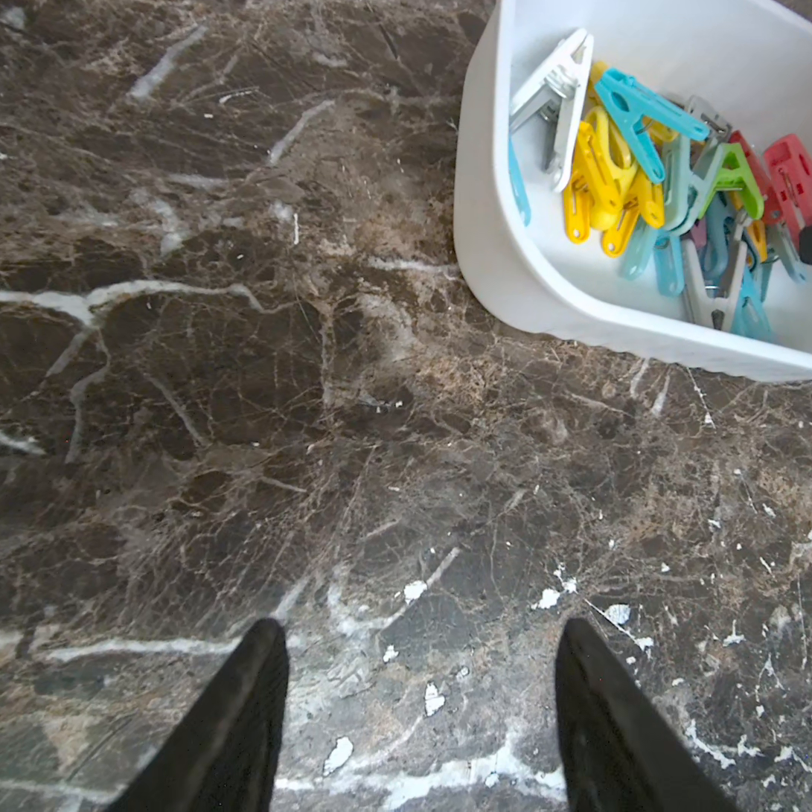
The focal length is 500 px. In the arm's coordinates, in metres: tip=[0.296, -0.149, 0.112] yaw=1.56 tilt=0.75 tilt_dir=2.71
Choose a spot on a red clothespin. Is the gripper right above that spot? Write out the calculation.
Red clothespin: pixel (800, 184)
Where the gripper would land: (323, 564)
Offset right in the picture ≈ 0.234 m
Offset up in the picture ≈ 0.169 m
Picture right, in the arm's axes = (cos(yaw), sin(yaw)) = (cos(1.56), sin(1.56)) = (0.011, 1.000)
Picture up, in the arm's axes = (-sin(yaw), cos(yaw)) = (-1.000, 0.011)
Move = offset right · picture right + offset up · picture up = 0.234 · (0.011, 1.000) + 0.169 · (-1.000, 0.011) = (-0.166, 0.236) m
New position = tip + move = (0.296, -0.149) + (-0.166, 0.236) = (0.130, 0.087) m
Distance to move = √((-0.166)² + 0.236²) = 0.289 m
Lined up (within 0.02 m)? 0.289 ≥ 0.02, so no
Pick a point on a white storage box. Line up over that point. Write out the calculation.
White storage box: pixel (686, 28)
Where the gripper would land: (323, 564)
Offset right in the picture ≈ 0.162 m
Offset up in the picture ≈ 0.230 m
Picture right, in the arm's axes = (cos(yaw), sin(yaw)) = (cos(1.56), sin(1.56)) = (0.011, 1.000)
Picture up, in the arm's axes = (-sin(yaw), cos(yaw)) = (-1.000, 0.011)
Move = offset right · picture right + offset up · picture up = 0.162 · (0.011, 1.000) + 0.230 · (-1.000, 0.011) = (-0.228, 0.165) m
New position = tip + move = (0.296, -0.149) + (-0.228, 0.165) = (0.068, 0.016) m
Distance to move = √((-0.228)² + 0.165²) = 0.281 m
Lined up before moving (within 0.02 m)? 0.281 ≥ 0.02, so no
